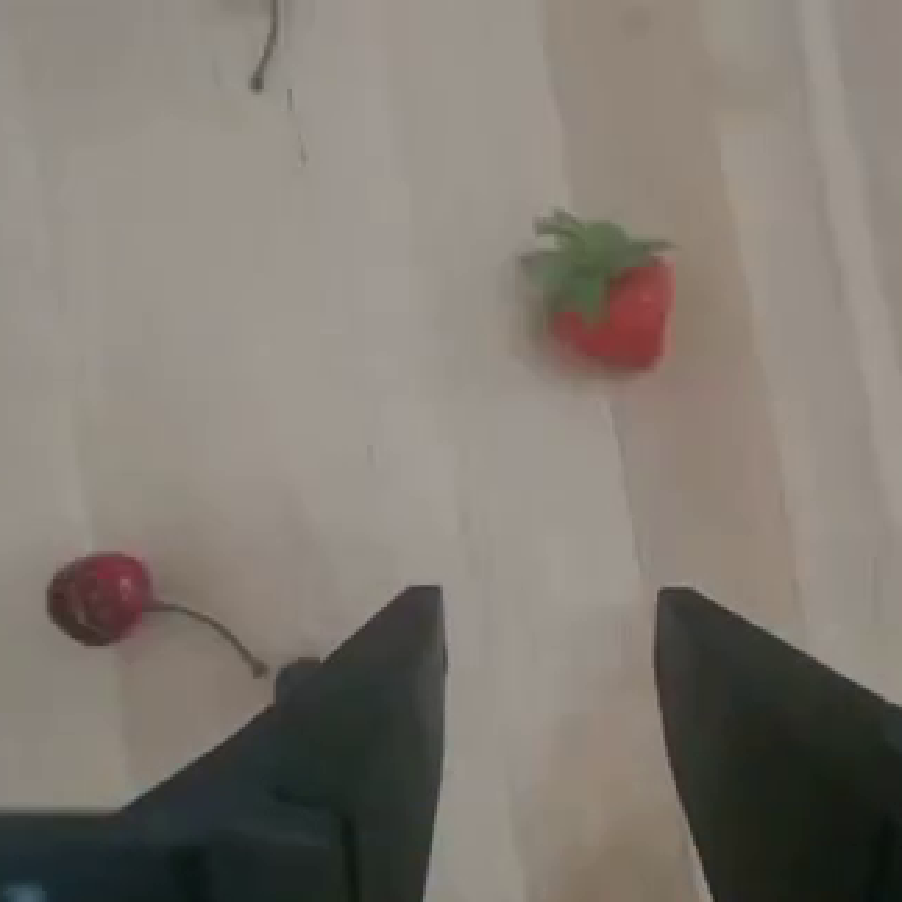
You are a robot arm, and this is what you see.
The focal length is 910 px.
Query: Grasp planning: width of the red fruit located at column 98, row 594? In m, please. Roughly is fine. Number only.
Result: 0.02
